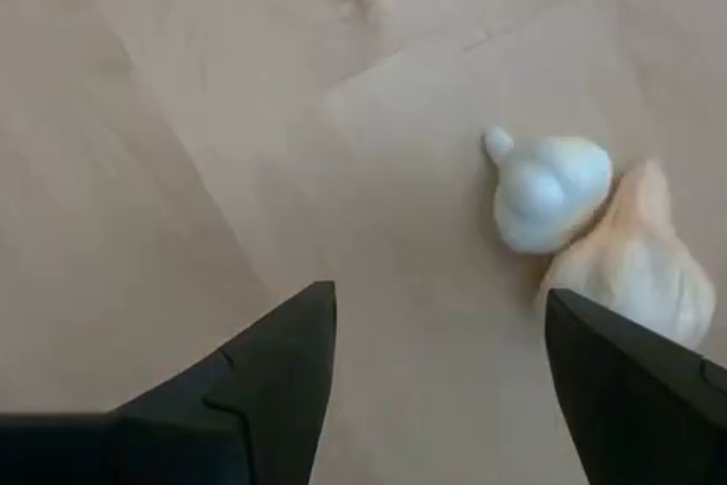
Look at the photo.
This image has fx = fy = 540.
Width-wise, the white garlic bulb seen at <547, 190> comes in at 31 mm.
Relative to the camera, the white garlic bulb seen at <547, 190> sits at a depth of 145 mm.
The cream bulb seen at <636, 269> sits 140 mm from the camera.
